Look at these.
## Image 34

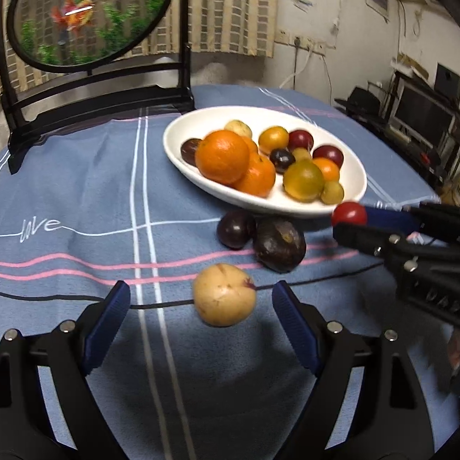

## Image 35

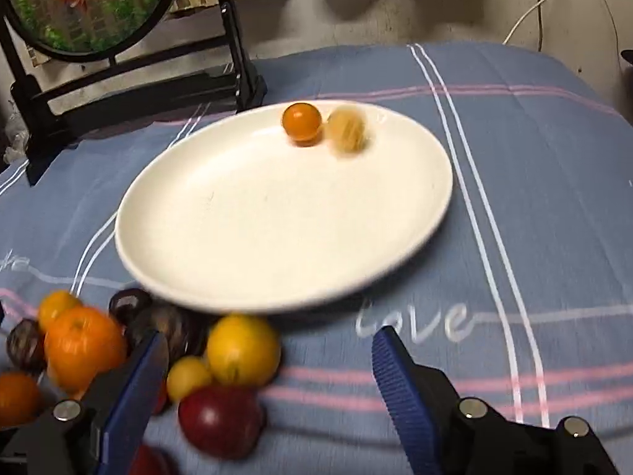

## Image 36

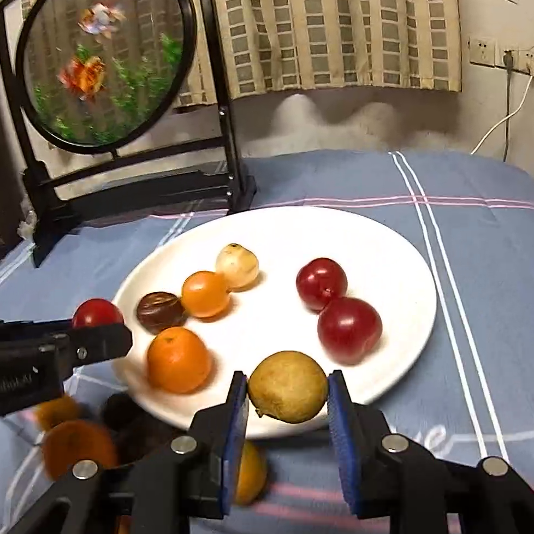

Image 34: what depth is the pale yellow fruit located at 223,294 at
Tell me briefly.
The camera is 0.119 m from the pale yellow fruit located at 223,294.
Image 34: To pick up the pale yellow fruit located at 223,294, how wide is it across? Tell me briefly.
Best guess: 0.037 m.
